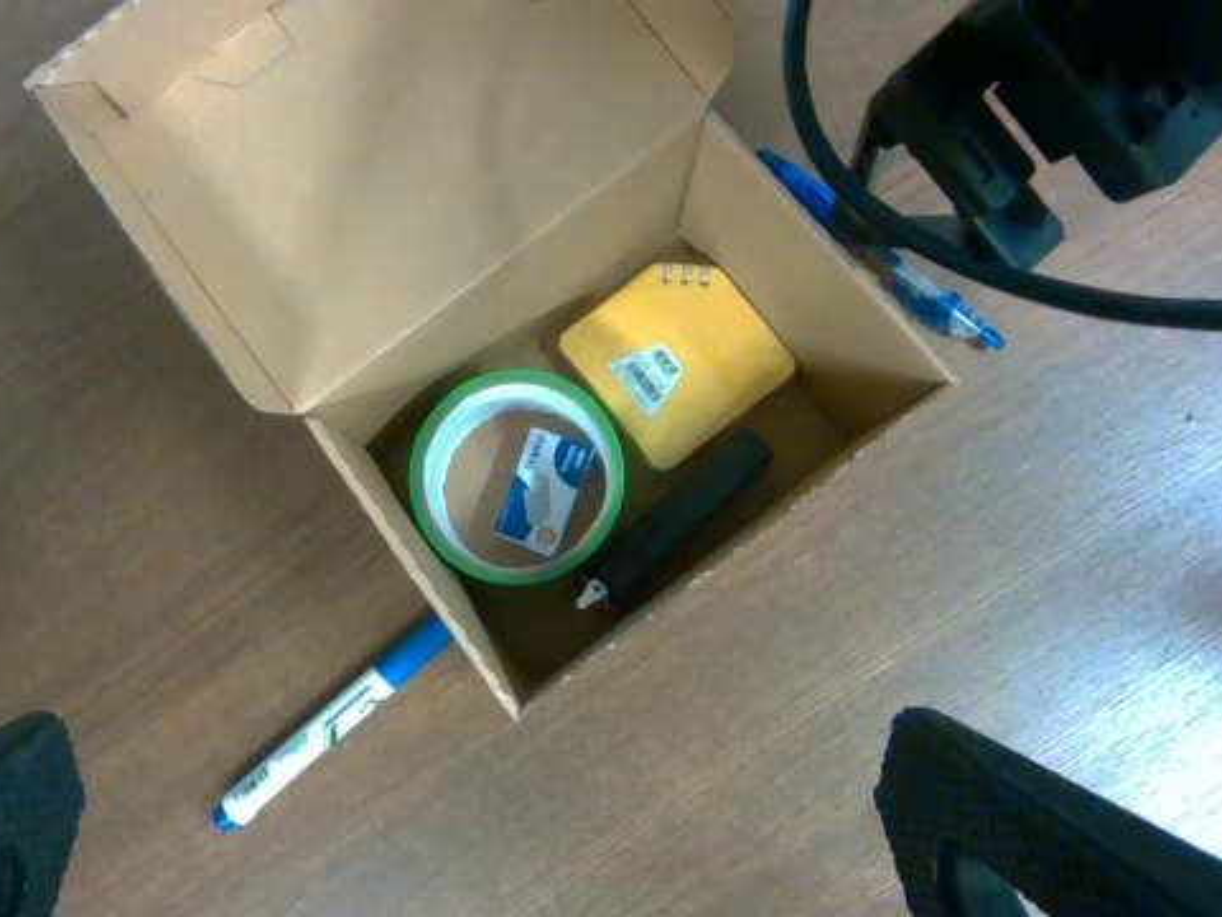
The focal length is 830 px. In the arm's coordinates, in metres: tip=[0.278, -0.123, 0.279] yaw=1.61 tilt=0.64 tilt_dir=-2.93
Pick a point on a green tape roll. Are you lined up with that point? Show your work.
Green tape roll: pixel (515, 390)
Where the gripper would land, going straight down: (563, 642)
Gap right in the image ≈ -0.020 m
Gap up in the image ≈ 0.108 m
Image right, in the arm's axes = (cos(yaw), sin(yaw)) = (cos(1.61), sin(1.61)) = (-0.039, 0.999)
Image up, in the arm's axes = (-sin(yaw), cos(yaw)) = (-0.999, -0.039)
Move = gap right × image right + gap up × image up = -0.020 × (-0.039, 0.999) + 0.108 × (-0.999, -0.039) = (-0.107, -0.024) m
Target = tip + move = (0.278, -0.123) + (-0.107, -0.024) = (0.171, -0.147) m
Length of the move = √((-0.107)² + (-0.024)²) = 0.110 m
Lined up (within 0.02 m)? 0.110 ≥ 0.02, so no
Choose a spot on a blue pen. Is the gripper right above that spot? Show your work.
Blue pen: pixel (327, 727)
Where the gripper would land, going straight down: (563, 642)
Gap right in the image ≈ -0.106 m
Gap up in the image ≈ -0.039 m
Image right, in the arm's axes = (cos(yaw), sin(yaw)) = (cos(1.61), sin(1.61)) = (-0.039, 0.999)
Image up, in the arm's axes = (-sin(yaw), cos(yaw)) = (-0.999, -0.039)
Move = gap right × image right + gap up × image up = -0.106 × (-0.039, 0.999) + (-0.039) × (-0.999, -0.039) = (0.043, -0.104) m
Target = tip + move = (0.278, -0.123) + (0.043, -0.104) = (0.321, -0.227) m
Length of the move = √(0.043² + (-0.104)²) = 0.113 m
Lined up (within 0.02 m)? 0.113 ≥ 0.02, so no
